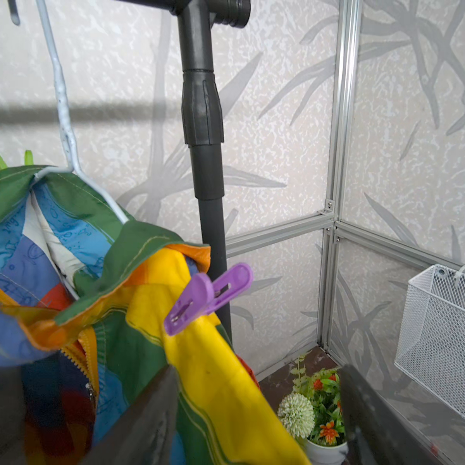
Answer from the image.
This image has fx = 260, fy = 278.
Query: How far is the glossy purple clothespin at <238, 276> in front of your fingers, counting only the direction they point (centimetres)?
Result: 2.6 centimetres
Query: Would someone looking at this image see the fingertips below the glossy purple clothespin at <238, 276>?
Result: yes
